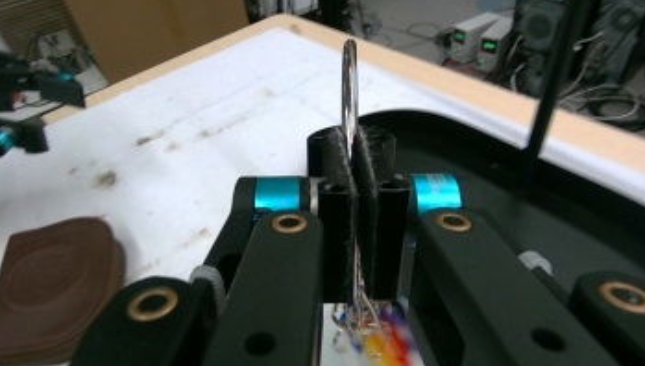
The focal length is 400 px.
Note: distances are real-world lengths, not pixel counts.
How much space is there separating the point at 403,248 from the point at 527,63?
1.632 m

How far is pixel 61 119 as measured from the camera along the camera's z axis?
1.813 feet

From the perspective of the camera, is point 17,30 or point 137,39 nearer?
point 137,39

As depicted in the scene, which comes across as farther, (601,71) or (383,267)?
(601,71)

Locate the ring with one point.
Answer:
[350, 80]

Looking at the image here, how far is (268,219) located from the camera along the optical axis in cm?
7.7

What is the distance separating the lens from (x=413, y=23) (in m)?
2.128

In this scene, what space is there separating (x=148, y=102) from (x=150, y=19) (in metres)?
1.403

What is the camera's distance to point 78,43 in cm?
191.6

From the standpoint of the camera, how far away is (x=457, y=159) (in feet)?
1.191

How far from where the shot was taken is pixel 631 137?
1.264 feet

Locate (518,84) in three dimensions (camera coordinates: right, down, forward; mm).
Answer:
(742, -375, 1528)

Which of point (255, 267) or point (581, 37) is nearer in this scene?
point (255, 267)

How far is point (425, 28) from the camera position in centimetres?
205.8

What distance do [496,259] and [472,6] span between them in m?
2.463

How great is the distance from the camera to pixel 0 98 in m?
0.326

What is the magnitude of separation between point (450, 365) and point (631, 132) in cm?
158.8

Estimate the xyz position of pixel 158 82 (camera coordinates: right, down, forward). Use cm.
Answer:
(-23.1, -14.2, 55.9)
